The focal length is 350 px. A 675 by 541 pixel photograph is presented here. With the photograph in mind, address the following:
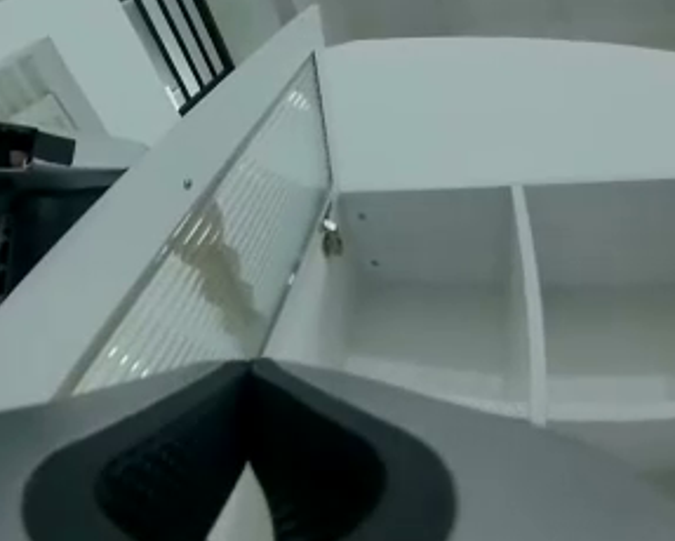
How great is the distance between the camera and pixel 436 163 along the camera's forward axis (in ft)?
3.154

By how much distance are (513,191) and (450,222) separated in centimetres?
12.2

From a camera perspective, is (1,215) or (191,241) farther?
(191,241)

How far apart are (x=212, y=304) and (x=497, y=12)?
4968mm

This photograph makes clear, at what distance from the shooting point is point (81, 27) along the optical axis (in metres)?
0.986

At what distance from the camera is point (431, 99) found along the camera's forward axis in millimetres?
1212

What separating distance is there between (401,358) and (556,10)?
4.895 m

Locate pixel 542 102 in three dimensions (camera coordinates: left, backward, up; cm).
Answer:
(-68.4, -103.3, 49.5)

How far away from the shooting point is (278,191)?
0.401m

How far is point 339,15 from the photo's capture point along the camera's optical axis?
3914 millimetres

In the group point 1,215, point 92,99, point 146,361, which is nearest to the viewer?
point 1,215

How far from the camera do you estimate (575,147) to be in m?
0.865

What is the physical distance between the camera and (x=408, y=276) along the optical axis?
0.720 metres

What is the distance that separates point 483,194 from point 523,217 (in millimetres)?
83

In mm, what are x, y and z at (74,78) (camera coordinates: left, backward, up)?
(1058, -1039, 749)

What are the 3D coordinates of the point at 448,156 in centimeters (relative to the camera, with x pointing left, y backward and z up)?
(-31.9, -97.4, 30.5)

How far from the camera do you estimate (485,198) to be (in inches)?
20.63

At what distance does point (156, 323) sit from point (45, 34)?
1469 millimetres

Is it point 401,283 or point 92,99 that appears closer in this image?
point 401,283

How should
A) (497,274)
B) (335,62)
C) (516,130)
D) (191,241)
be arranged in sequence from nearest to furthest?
(191,241) → (497,274) → (516,130) → (335,62)

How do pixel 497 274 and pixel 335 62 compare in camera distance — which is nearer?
pixel 497 274

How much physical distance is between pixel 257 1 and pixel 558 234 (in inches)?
153.60

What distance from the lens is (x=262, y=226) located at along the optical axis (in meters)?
0.373
